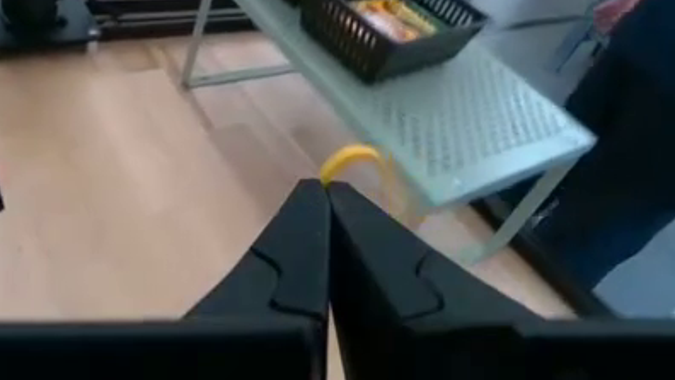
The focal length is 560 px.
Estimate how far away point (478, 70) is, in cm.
52.0
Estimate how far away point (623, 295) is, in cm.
184.2
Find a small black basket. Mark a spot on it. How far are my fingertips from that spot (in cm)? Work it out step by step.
Where the fingertips would meet: at (330, 206), depth ≈ 10.9 cm
Small black basket: at (372, 60), depth ≈ 43.0 cm
Ahead = object depth - fingertip depth = 43.0 - 10.9 = 32.1 cm
Right of the fingertips ≈ 6.3 cm
Down from the fingertips ≈ -5.8 cm
Straight-line distance = √(ahead² + right² + down²) = √(32.1² + 6.3² + (-5.8)²) = 33.2 cm
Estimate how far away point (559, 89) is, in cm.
293.4
